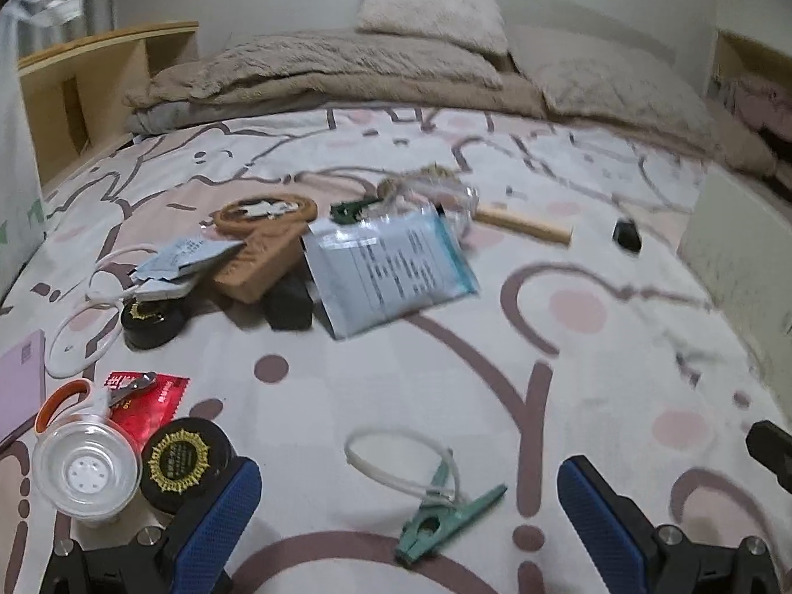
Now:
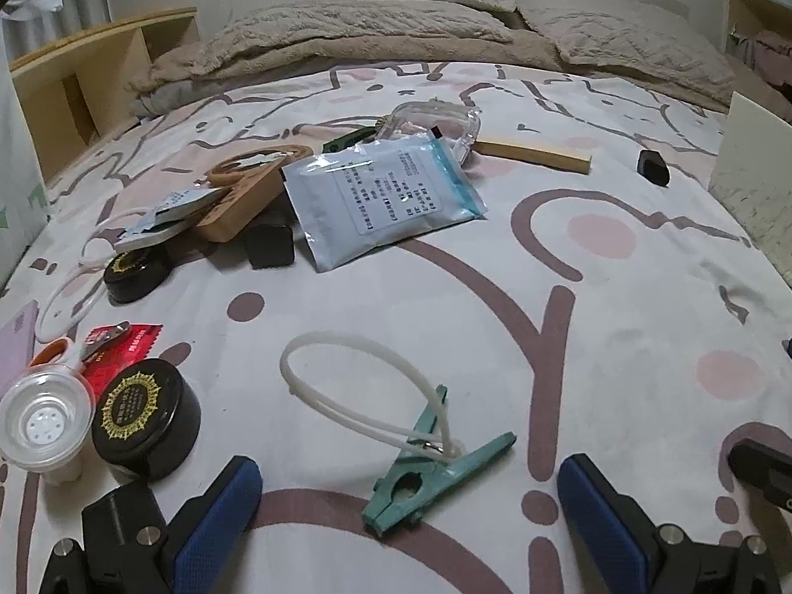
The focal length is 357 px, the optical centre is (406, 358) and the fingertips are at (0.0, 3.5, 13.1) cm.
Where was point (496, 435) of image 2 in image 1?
[492, 487]
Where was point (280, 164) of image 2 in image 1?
[294, 225]
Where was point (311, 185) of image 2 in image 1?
[331, 260]
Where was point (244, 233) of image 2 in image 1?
[266, 296]
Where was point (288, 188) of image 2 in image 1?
[307, 257]
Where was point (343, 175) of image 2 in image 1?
[359, 251]
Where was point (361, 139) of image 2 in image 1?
[368, 206]
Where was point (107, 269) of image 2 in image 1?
[124, 312]
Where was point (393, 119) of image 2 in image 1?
[397, 186]
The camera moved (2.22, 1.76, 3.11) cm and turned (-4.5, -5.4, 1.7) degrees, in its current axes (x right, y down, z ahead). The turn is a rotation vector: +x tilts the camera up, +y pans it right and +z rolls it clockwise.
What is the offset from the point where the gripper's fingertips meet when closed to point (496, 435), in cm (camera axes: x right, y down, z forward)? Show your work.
Same point in image 1: (492, 487)
Lens distortion: too large to triangulate
Depth ~ 11.3 cm
Right of the camera = (x - centre x) * depth / focal length = (496 - 406) * 11.3 / 357 = 2.8 cm
Down from the camera = (y - centre y) * depth / focal length = (435 - 358) * 11.3 / 357 = 2.4 cm
From the fingertips = (right, down, depth) - fingertips = (2.8, 2.4, 11.3) - (0.0, 3.5, 13.1) = (2.8, -1.1, -1.8) cm
Between the fingers? maybe
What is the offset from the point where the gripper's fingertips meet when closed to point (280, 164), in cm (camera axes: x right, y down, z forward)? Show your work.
Same point in image 1: (294, 225)
Lens distortion: too large to triangulate
Depth ~ 17.2 cm
Right of the camera ~ -7.2 cm
Down from the camera ~ -11.0 cm
From the fingertips = (right, down, depth) - fingertips = (-7.2, -11.0, 17.2) - (0.0, 3.5, 13.1) = (-7.2, -14.5, 4.1) cm
Between the fingers? no
